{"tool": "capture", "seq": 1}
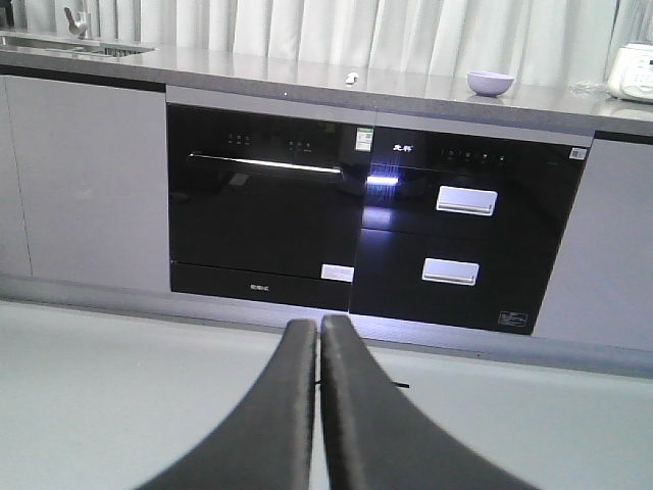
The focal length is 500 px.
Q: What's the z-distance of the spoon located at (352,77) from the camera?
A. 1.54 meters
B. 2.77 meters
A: A
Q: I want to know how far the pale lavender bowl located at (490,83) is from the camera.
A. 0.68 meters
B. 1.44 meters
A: B
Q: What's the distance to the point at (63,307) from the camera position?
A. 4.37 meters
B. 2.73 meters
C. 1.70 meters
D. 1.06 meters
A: C
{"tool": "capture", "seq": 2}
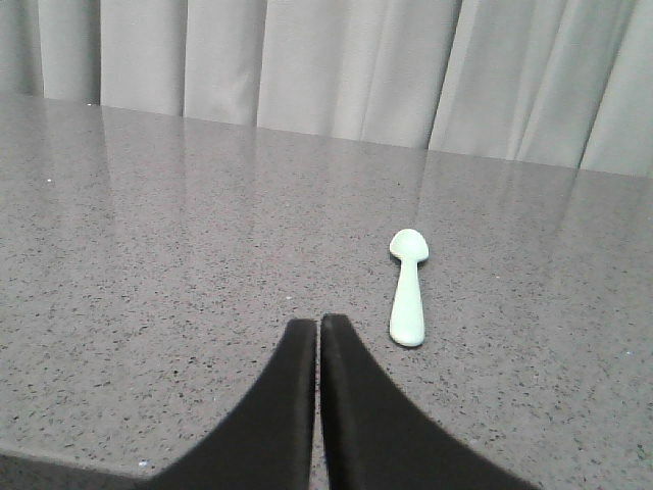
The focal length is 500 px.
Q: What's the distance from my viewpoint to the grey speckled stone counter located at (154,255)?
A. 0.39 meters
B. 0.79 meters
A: A
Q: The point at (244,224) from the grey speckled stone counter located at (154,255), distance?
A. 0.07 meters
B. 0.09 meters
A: B
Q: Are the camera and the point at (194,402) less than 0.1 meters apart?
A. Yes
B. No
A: B
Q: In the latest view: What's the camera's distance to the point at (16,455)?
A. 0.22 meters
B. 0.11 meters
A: A
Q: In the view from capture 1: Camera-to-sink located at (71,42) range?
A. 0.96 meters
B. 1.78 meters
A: B
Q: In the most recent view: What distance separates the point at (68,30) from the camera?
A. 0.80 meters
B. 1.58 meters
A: A
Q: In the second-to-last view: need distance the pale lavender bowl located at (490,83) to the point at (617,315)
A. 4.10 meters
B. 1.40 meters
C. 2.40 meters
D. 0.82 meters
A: D
